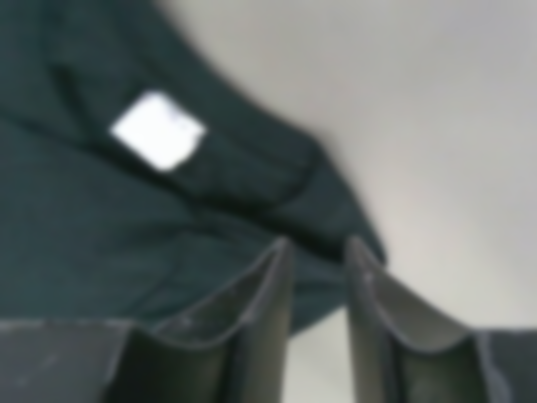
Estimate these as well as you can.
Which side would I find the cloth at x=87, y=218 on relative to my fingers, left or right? Left.
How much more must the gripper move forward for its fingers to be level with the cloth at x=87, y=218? 0.057 m.
